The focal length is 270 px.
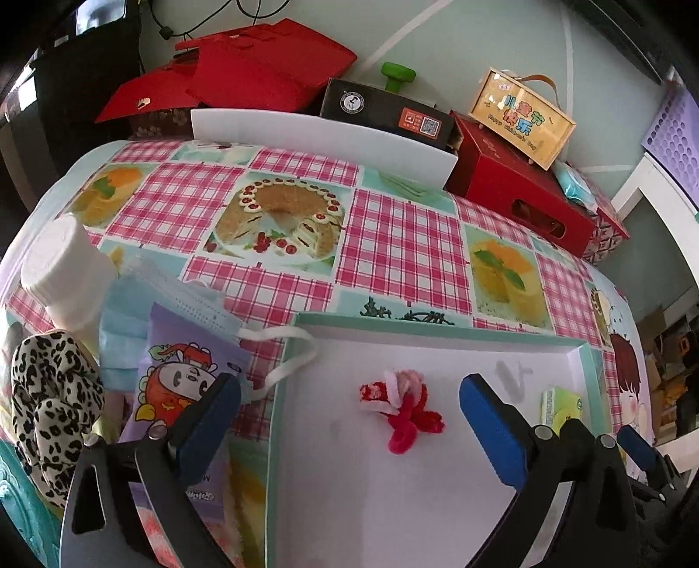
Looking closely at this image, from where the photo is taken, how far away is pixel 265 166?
26.2 centimetres

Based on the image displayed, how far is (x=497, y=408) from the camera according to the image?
0.078m

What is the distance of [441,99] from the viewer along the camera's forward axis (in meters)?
0.457

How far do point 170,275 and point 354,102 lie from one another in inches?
11.73

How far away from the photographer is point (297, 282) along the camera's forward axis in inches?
7.87

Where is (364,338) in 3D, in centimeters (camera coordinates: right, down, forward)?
(1.1, 2.5, 17.7)

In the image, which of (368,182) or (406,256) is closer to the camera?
(406,256)

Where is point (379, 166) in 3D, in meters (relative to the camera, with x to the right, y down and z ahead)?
(0.043, -0.183, 0.332)

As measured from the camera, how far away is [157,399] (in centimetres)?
9.0

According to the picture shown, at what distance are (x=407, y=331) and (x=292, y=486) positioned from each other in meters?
0.122

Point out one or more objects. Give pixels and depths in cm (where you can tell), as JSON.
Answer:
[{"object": "leopard-print scrunchie", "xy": [48, 411]}, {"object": "purple cartoon packet", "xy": [184, 385], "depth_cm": 10.2}, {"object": "shallow tray", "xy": [393, 503], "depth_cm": 13.0}, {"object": "white bottle", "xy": [66, 271]}, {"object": "checked tablecloth", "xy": [402, 245], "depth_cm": 24.1}, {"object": "blue face mask", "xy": [144, 306], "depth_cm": 11.5}]

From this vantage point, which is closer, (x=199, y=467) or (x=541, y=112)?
(x=199, y=467)

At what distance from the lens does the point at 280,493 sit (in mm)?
122

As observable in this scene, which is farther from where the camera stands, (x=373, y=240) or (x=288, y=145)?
(x=288, y=145)

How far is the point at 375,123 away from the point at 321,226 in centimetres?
18.5

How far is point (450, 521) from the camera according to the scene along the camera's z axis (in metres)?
0.125

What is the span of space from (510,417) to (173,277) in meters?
0.179

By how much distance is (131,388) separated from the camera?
0.324 feet
